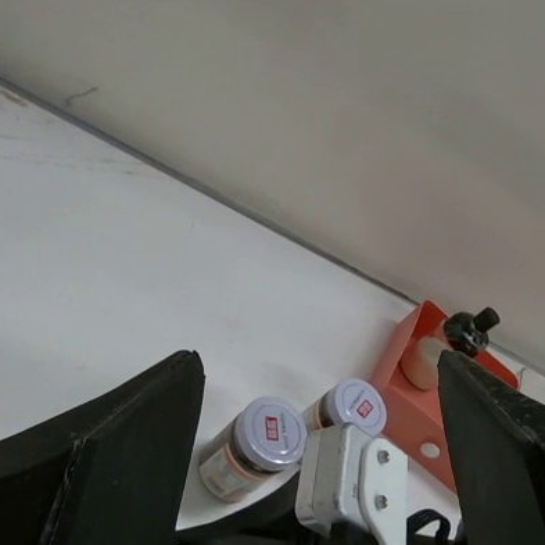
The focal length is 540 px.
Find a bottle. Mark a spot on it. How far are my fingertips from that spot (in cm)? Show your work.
Where the fingertips would meet: at (319, 361), depth: about 14.9 cm
Bottle: at (261, 443), depth: about 43.1 cm
Ahead = object depth - fingertip depth = 43.1 - 14.9 = 28.2 cm
Right of the fingertips: about -5.7 cm
Down from the fingertips: about 9.6 cm
Total distance = sqrt(ahead^2 + right^2 + down^2) = sqrt(28.2^2 + (-5.7)^2 + 9.6^2) = 30.3 cm
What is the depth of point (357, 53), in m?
0.583
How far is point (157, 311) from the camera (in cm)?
55.7
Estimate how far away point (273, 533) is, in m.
0.289
